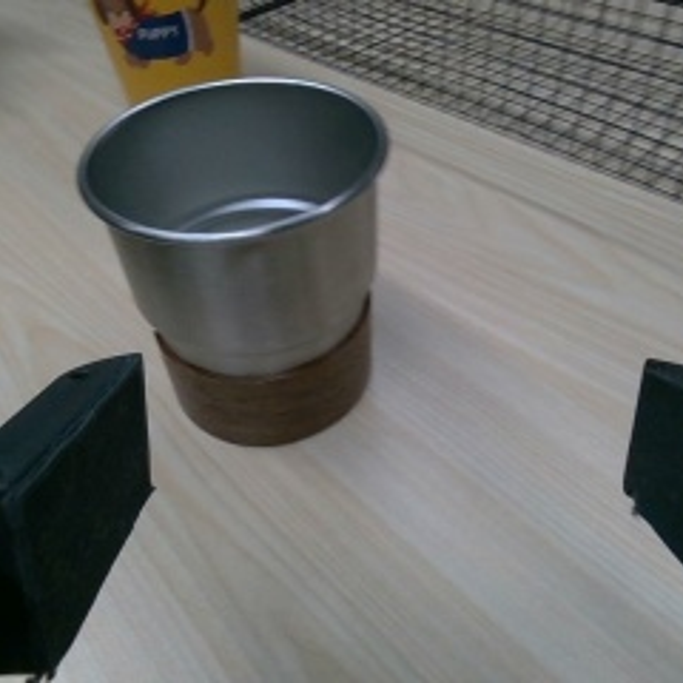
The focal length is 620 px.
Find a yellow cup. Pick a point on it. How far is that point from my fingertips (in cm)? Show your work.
Where the fingertips would meet: pixel (375, 389), depth ≈ 11.2 cm
Yellow cup: pixel (169, 38), depth ≈ 28.2 cm
Forward = object depth − fingertip depth = 28.2 − 11.2 = 17.0 cm
Right of the fingertips ≈ -8.1 cm
Down from the fingertips ≈ -14.9 cm
Total distance = √(forward² + right² + down²) = √(17.0² + (-8.1)² + (-14.9)²) = 24.0 cm
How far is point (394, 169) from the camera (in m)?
0.299
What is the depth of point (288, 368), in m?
0.171
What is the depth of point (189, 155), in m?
0.190
